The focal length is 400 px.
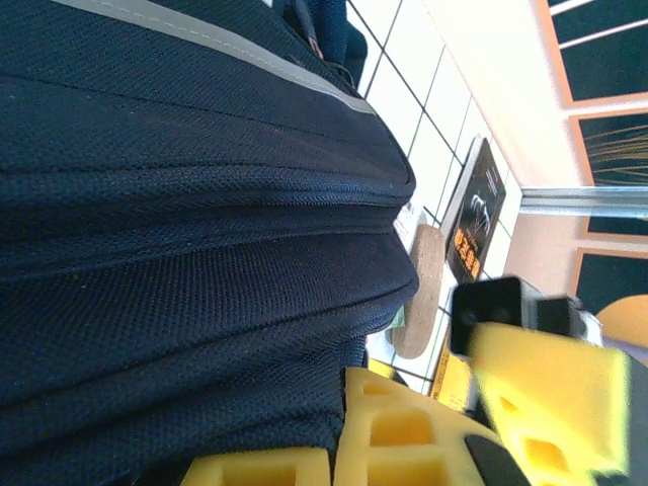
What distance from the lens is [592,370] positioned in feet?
0.327

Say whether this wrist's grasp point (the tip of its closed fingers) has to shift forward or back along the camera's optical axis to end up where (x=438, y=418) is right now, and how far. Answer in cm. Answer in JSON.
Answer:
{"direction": "back", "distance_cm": 2.5}

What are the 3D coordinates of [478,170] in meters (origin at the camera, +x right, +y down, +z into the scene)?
(0.228, -0.109, 0.583)

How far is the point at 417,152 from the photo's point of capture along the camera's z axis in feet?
1.594

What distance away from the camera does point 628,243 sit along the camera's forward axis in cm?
71.4

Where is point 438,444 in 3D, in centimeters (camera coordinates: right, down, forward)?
(1.8, 3.1, 6.1)

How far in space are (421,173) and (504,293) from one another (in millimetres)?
313

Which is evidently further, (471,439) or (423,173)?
(423,173)

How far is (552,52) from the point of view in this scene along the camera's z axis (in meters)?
0.498

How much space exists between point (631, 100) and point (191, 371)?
2.233 feet

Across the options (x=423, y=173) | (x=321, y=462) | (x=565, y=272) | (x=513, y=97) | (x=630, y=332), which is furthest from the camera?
(x=565, y=272)

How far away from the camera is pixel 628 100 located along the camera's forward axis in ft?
1.758

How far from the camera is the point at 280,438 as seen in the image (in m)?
0.063

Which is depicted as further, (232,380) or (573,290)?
(573,290)

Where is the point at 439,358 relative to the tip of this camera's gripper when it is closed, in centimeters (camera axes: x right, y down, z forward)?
(17.1, 13.2, 49.0)

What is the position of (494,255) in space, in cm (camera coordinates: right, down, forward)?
(30.6, 1.8, 70.7)

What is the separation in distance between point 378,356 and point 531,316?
0.286 meters

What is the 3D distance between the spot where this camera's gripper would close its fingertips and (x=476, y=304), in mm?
146

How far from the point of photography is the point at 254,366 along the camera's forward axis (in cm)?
6.4

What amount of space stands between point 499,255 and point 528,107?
0.849 ft

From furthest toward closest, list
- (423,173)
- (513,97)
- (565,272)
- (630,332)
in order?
1. (565,272)
2. (630,332)
3. (513,97)
4. (423,173)

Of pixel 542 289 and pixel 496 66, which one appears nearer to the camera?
pixel 496 66

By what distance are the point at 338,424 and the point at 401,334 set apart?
0.410 metres

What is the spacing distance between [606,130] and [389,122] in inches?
15.49

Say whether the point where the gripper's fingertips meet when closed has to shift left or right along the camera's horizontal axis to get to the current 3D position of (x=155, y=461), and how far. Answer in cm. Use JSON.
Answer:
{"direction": "left", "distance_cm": 2.4}

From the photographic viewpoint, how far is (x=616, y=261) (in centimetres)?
71.5

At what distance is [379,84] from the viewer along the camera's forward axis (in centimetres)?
41.7
